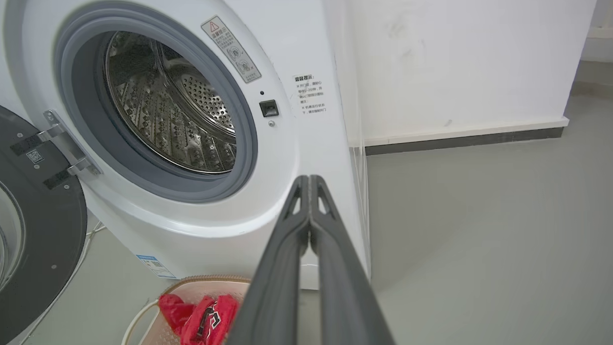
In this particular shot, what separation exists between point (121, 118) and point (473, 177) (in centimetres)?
97.9

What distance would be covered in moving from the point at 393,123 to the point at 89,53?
87.3 centimetres

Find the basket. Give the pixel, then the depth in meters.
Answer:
(207, 281), 0.543 meters

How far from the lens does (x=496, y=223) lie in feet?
2.08

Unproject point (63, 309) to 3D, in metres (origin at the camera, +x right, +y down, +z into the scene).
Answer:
(-0.799, 0.452, 0.757)

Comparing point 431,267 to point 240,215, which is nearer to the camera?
point 240,215

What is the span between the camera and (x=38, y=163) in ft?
1.32

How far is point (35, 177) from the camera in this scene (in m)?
0.40

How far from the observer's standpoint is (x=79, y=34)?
1.022 ft

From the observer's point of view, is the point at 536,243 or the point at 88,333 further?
the point at 88,333

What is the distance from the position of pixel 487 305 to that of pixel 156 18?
75.3cm

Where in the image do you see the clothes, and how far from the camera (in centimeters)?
[198,315], 47.4 centimeters

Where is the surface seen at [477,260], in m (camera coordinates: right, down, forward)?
(0.407, 0.209, 0.572)

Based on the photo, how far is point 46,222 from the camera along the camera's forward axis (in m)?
0.42

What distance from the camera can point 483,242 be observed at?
605 millimetres

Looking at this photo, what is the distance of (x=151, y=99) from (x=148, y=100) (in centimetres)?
1.2

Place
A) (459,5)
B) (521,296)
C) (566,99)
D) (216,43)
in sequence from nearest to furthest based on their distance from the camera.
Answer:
(216,43) < (521,296) < (459,5) < (566,99)

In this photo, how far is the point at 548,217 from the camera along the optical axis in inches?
23.84

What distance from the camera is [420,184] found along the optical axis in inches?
32.30
